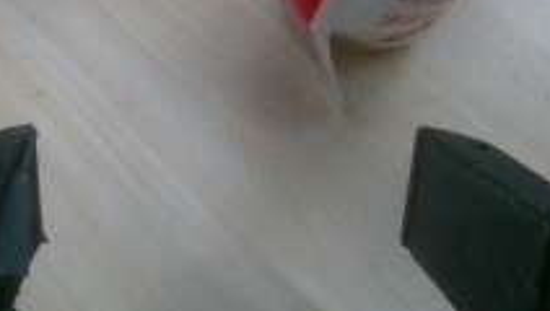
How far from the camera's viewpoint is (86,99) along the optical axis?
0.160m

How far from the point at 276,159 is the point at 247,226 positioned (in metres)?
0.022

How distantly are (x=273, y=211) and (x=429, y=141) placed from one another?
0.062 m

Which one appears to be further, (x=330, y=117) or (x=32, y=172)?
(x=330, y=117)

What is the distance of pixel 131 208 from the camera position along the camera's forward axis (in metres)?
0.146

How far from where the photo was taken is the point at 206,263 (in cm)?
14.3

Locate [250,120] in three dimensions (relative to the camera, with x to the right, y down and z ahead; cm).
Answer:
(-0.8, -1.0, 16.5)

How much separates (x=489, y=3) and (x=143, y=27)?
11.6cm

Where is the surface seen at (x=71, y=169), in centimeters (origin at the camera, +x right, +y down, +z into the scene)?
(-5.6, 0.4, 14.9)

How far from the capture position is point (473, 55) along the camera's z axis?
0.189 metres

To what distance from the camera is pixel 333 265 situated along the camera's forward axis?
14.8 cm

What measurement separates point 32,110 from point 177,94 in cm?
4.3

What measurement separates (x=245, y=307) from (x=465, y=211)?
6.6 centimetres

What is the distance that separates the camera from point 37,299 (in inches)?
5.15

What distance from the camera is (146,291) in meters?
0.136

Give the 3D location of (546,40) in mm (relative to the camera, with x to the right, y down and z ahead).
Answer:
(85, -37, 196)

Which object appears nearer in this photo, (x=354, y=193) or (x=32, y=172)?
(x=32, y=172)

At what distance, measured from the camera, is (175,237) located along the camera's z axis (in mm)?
144

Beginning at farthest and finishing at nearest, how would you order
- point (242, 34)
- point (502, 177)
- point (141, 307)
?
point (242, 34), point (141, 307), point (502, 177)

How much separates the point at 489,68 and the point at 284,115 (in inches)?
2.65

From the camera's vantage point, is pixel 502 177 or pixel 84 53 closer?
pixel 502 177

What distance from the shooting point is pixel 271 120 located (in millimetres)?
166

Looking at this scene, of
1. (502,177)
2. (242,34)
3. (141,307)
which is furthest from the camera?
(242,34)
